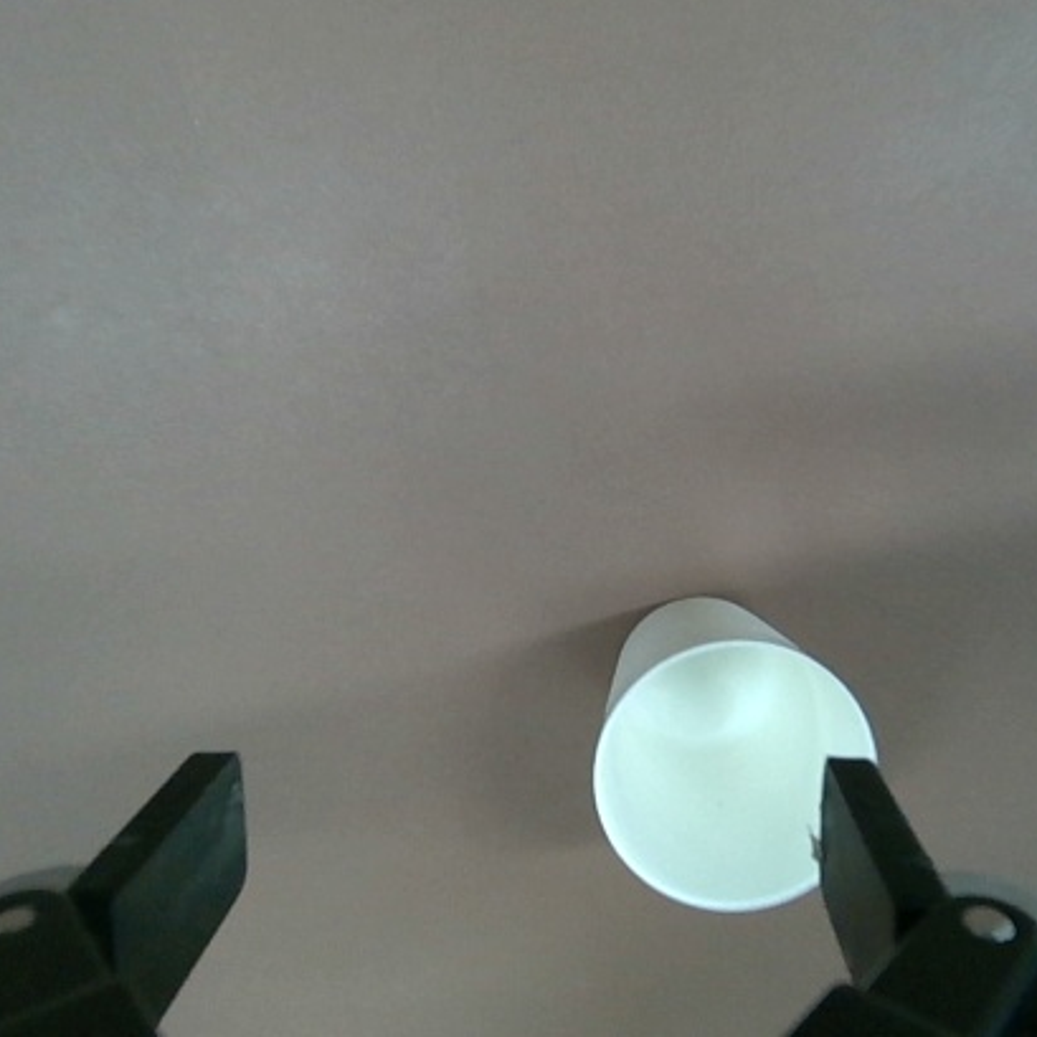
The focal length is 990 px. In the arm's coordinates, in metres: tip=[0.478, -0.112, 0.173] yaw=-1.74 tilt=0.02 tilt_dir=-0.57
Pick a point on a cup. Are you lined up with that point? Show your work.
Cup: at (723, 726)
Spot straight below the gripper: (561, 582)
Gap right in the image ≈ 0.056 m
Gap up in the image ≈ -0.052 m
Image right, in the arm's axes = (cos(yaw), sin(yaw)) = (cos(-1.74), sin(-1.74)) = (-0.168, -0.986)
Image up, in the arm's axes = (-sin(yaw), cos(yaw)) = (0.986, -0.168)
Move = gap right × image right + gap up × image up = 0.056 × (-0.168, -0.986) + (-0.052) × (0.986, -0.168) = (-0.061, -0.046) m
Target = tip + move = (0.478, -0.112) + (-0.061, -0.046) = (0.417, -0.158) m
Length of the move = √((-0.061)² + (-0.046)²) = 0.076 m
Lined up (within 0.02 m)? 0.076 ≥ 0.02, so no
